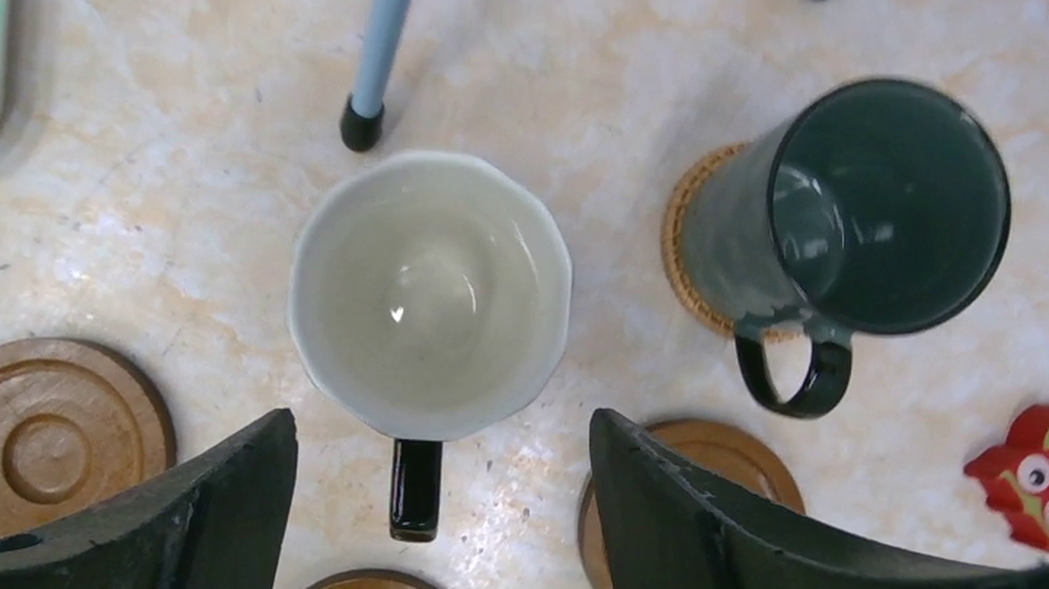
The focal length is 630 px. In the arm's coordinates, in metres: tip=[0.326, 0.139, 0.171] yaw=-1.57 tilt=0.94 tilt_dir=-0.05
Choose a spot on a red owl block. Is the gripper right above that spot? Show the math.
Red owl block: at (1023, 470)
Spot straight below the gripper: (438, 412)
Error right in the image ≈ 0.286 m
Error up in the image ≈ -0.035 m
Image right, in the arm's axes = (cos(yaw), sin(yaw)) = (cos(-1.57), sin(-1.57)) = (0.001, -1.000)
Image up, in the arm's axes = (-sin(yaw), cos(yaw)) = (1.000, 0.001)
Move = error right × image right + error up × image up = 0.286 × (0.001, -1.000) + (-0.035) × (1.000, 0.001) = (-0.035, -0.286) m
Goal = tip + move = (0.326, 0.139) + (-0.035, -0.286) = (0.291, -0.147) m
Distance to move = √((-0.035)² + (-0.286)²) = 0.288 m
Lined up (within 0.02 m)? 0.288 ≥ 0.02, so no
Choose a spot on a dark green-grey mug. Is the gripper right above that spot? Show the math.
Dark green-grey mug: at (847, 218)
Spot straight below the gripper: (438, 412)
Error right in the image ≈ 0.193 m
Error up in the image ≈ 0.083 m
Image right, in the arm's axes = (cos(yaw), sin(yaw)) = (cos(-1.57), sin(-1.57)) = (0.001, -1.000)
Image up, in the arm's axes = (-sin(yaw), cos(yaw)) = (1.000, 0.001)
Move = error right × image right + error up × image up = 0.193 × (0.001, -1.000) + 0.083 × (1.000, 0.001) = (0.083, -0.193) m
Goal = tip + move = (0.326, 0.139) + (0.083, -0.193) = (0.409, -0.054) m
Distance to move = √(0.083² + (-0.193)²) = 0.210 m
Lined up (within 0.02 m)? 0.210 ≥ 0.02, so no
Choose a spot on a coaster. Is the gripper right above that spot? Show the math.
Coaster: at (45, 434)
Spot straight below the gripper: (438, 412)
Error right in the image ≈ -0.174 m
Error up in the image ≈ -0.016 m
Image right, in the arm's axes = (cos(yaw), sin(yaw)) = (cos(-1.57), sin(-1.57)) = (0.001, -1.000)
Image up, in the arm's axes = (-sin(yaw), cos(yaw)) = (1.000, 0.001)
Move = error right × image right + error up × image up = -0.174 × (0.001, -1.000) + (-0.016) × (1.000, 0.001) = (-0.016, 0.174) m
Goal = tip + move = (0.326, 0.139) + (-0.016, 0.174) = (0.310, 0.313) m
Distance to move = √((-0.016)² + 0.174²) = 0.175 m
Lined up (within 0.02 m)? 0.175 ≥ 0.02, so no
